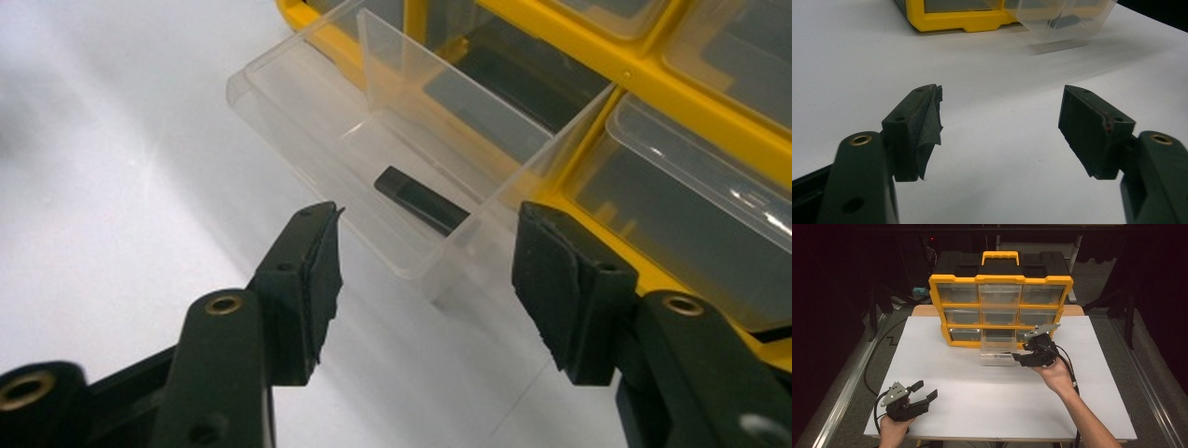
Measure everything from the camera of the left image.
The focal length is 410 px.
The point at (357, 88) vs the point at (462, 342), which is nearer the lens? Format: JSON -> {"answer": "point at (462, 342)"}
Of the two, the point at (122, 359) and the point at (120, 175), which one is farther back? Format: JSON -> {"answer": "point at (120, 175)"}
what is distance between the point at (436, 105) and the point at (120, 175)
(in m) Format: JSON -> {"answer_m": 0.214}
How far does the camera sit from the point at (436, 105)? (in m) Format: JSON -> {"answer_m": 0.208}
What is the distance between the camera and the point at (144, 234)? (in m) Format: JSON -> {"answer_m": 0.249}
what's the real distance the point at (357, 88) to the point at (122, 359)
(in m) Format: JSON -> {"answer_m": 0.228}
